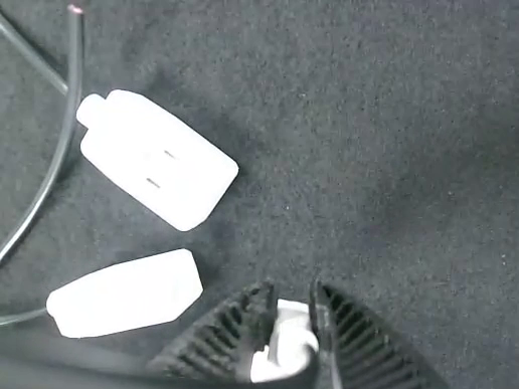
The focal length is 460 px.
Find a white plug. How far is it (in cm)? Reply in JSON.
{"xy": [151, 155], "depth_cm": 16.2}
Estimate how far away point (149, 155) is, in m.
0.162
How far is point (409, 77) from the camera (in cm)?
16.8
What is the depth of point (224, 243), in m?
0.186
